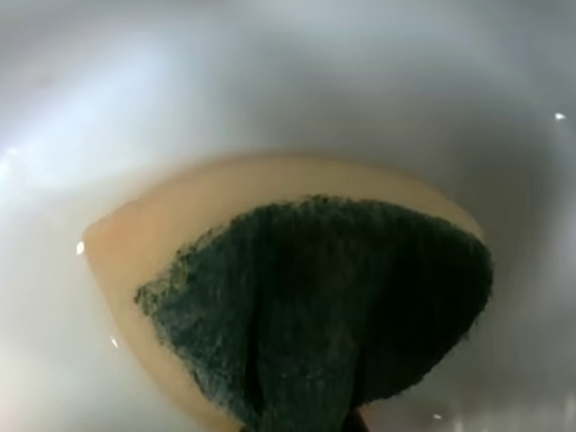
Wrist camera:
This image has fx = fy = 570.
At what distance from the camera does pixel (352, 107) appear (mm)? The depth is 94 millimetres.
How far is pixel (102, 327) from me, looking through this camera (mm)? The camera is 88 millimetres from pixel (102, 327).
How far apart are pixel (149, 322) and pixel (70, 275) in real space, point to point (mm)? Somewhere around 14 millimetres.
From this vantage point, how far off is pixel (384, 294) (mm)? Pixel (384, 294) sits about 80 millimetres away.
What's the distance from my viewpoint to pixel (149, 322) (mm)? Depth: 86 millimetres.
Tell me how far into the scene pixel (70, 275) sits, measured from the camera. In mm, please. About 87 millimetres.
